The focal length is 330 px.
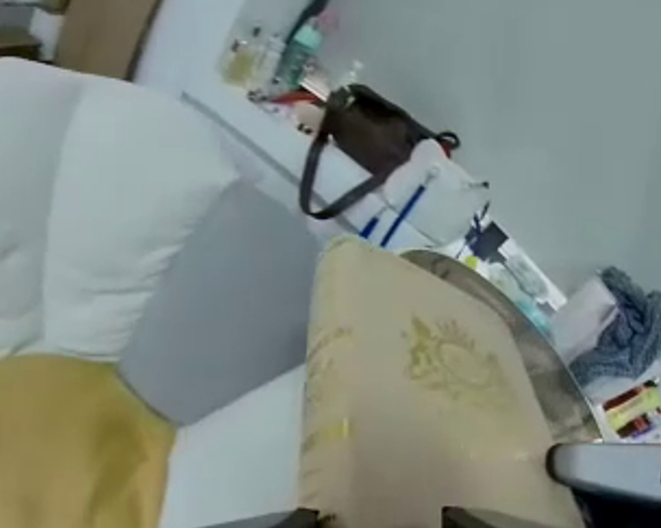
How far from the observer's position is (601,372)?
63.8cm

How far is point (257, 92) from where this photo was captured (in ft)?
3.167

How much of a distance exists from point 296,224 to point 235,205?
8.9 centimetres

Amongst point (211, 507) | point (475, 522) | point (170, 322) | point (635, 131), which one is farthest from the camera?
point (635, 131)

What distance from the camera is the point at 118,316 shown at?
1.401 ft

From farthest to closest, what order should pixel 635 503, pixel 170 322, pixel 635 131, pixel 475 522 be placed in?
pixel 635 131
pixel 170 322
pixel 635 503
pixel 475 522

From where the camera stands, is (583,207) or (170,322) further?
(583,207)

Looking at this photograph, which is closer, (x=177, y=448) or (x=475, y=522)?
(x=475, y=522)

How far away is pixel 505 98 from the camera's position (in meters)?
0.833

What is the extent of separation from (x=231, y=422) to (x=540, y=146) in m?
0.983

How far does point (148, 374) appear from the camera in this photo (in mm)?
405

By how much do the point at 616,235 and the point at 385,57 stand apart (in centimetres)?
85.8

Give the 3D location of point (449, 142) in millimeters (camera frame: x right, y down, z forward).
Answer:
(312, -347, 880)

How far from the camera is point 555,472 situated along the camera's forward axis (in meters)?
0.123

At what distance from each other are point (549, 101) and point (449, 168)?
1.218 ft

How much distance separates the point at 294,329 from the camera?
0.424 m

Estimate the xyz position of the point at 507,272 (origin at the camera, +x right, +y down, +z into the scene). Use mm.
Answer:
(491, 7, 845)

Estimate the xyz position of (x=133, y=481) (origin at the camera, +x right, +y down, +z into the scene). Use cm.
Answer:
(-23.8, 23.1, 30.4)

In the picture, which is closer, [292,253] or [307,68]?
[292,253]

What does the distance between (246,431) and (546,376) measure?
2.287 ft

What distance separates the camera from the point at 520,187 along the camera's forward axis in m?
0.868

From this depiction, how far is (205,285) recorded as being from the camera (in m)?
0.431

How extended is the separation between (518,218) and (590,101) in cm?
38.7
